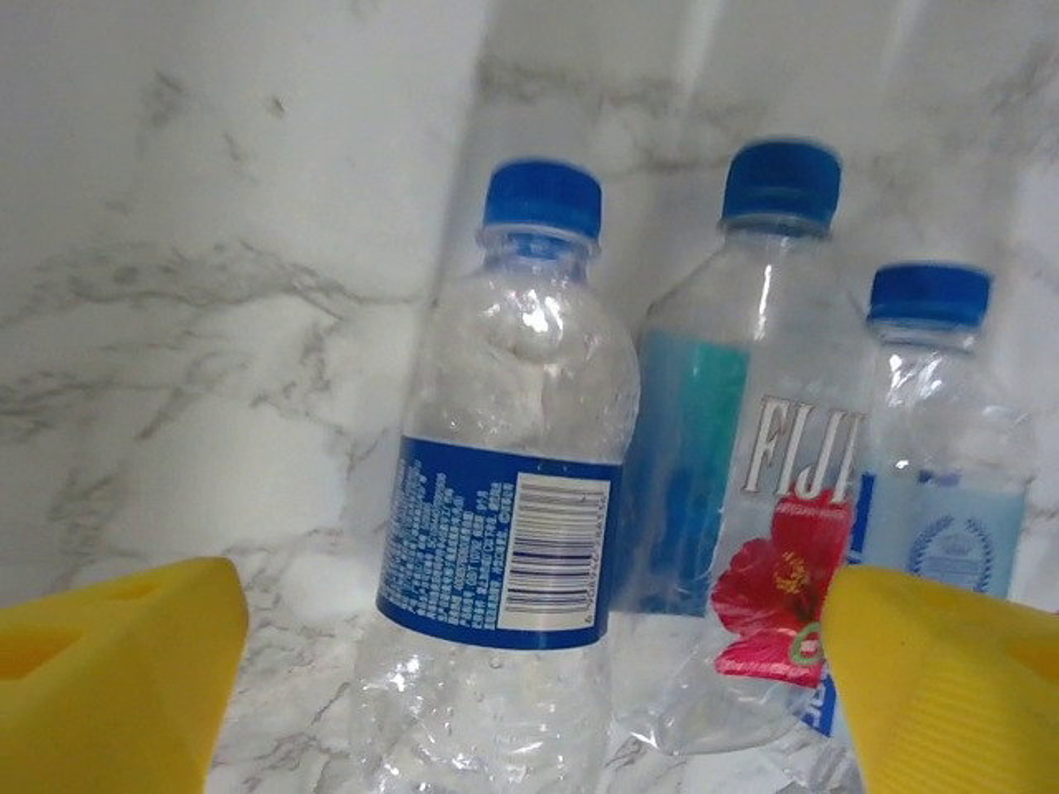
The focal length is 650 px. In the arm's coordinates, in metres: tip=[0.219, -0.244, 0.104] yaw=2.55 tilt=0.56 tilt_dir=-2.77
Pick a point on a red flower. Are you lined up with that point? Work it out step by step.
Red flower: pixel (760, 599)
Spot straight below the gripper: (464, 520)
Error right in the image ≈ 0.075 m
Error up in the image ≈ -0.026 m
Image right, in the arm's axes = (cos(yaw), sin(yaw)) = (cos(2.55), sin(2.55)) = (-0.830, 0.558)
Image up, in the arm's axes = (-sin(yaw), cos(yaw)) = (-0.558, -0.830)
Move = error right · image right + error up · image up = 0.075 · (-0.830, 0.558) + (-0.026) · (-0.558, -0.830) = (-0.048, 0.063) m
Goal = tip + move = (0.219, -0.244) + (-0.048, 0.063) = (0.171, -0.181) m
Distance to move = √((-0.048)² + 0.063²) = 0.079 m
Lined up (within 0.02 m)? 0.079 ≥ 0.02, so no
